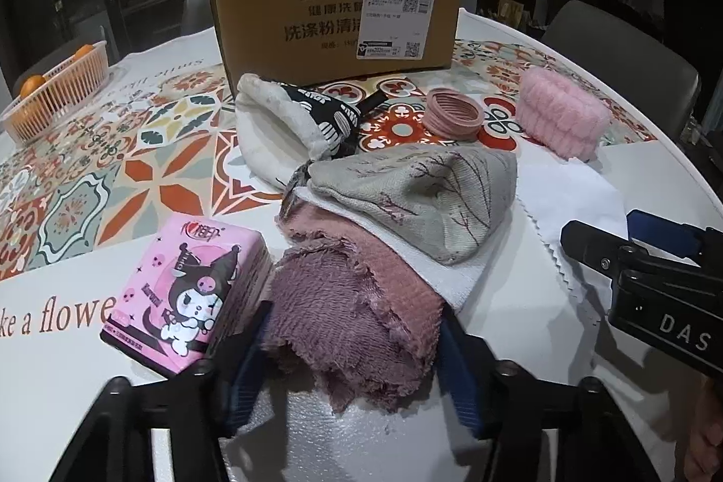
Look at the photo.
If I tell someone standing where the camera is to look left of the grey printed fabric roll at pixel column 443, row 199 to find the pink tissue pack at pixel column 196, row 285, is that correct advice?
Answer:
yes
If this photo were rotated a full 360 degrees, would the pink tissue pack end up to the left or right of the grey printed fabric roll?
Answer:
left
